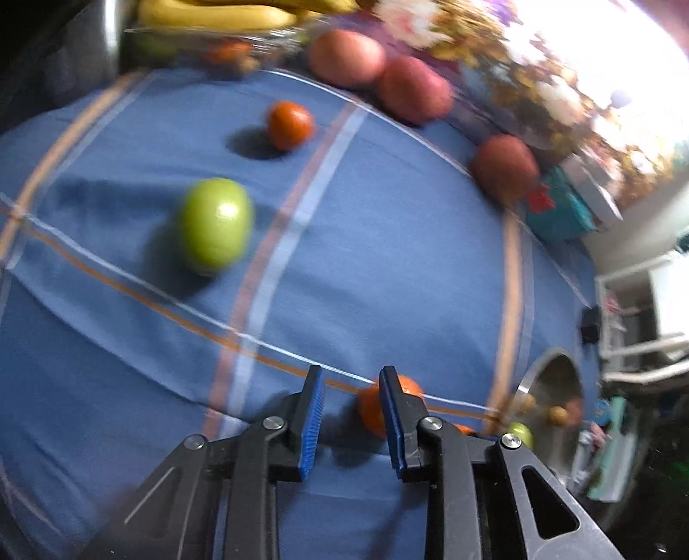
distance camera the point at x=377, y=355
approx. 6.2 inches
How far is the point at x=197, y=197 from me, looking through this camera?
approx. 4.0 inches
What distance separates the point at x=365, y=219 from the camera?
approx. 6.8 inches
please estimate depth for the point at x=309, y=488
approx. 5.0 inches
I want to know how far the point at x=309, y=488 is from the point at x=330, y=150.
approx. 9.0 inches
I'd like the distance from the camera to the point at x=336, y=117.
approx. 7.2 inches
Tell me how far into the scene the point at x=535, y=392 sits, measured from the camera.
approx. 9.0 inches
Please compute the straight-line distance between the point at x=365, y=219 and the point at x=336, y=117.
approx. 4.0 inches
